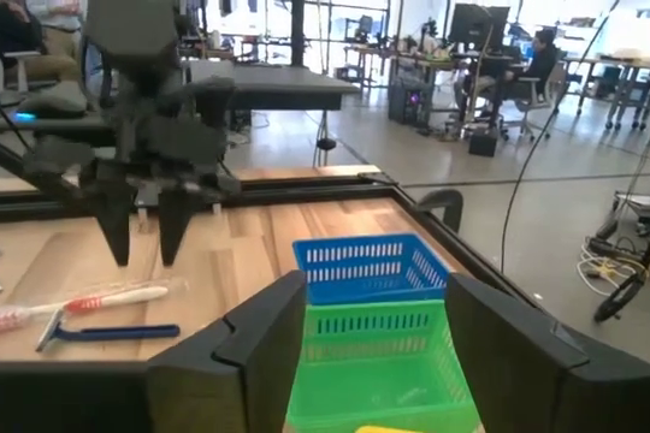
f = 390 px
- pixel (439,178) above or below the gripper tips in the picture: above
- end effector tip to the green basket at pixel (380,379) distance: 0.262 meters
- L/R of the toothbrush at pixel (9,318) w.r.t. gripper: left
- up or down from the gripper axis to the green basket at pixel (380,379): down
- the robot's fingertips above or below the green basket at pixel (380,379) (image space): above
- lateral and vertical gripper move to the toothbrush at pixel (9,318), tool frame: 0.328 meters to the left and 0.160 meters down
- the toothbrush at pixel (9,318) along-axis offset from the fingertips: 0.211 meters
